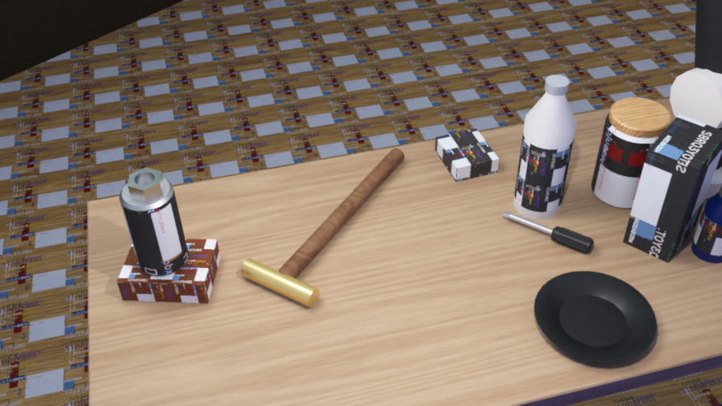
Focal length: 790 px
> 52 centimetres: is the point at (x=615, y=384) farther than that from the camera?
[A] No
[B] Yes
B
> Hey, which is nearer the camera, the plate located at (x=595, y=316) or the point at (x=230, y=135)?
[A] the point at (x=230, y=135)
[B] the plate located at (x=595, y=316)
B
> Let me know the depth of the box located at (x=175, y=283).
[A] 103 centimetres
[B] 51 centimetres
[C] 25 centimetres
[D] 207 centimetres
A
> how far past the point at (x=146, y=329) is the point at (x=466, y=212), depth-wise
[A] 16 centimetres
[B] 24 centimetres
[C] 10 centimetres
[D] 36 centimetres
A
> Along the viewing direction, how far away is the point at (x=634, y=177)?
[A] 224 centimetres
[B] 113 centimetres
B
> Give me the depth of the point at (x=616, y=295).
[A] 103 centimetres
[B] 214 centimetres
[C] 149 centimetres
[D] 72 centimetres
A
> Let me know the depth of the point at (x=617, y=191).
[A] 61 centimetres
[B] 115 centimetres
[C] 32 centimetres
B
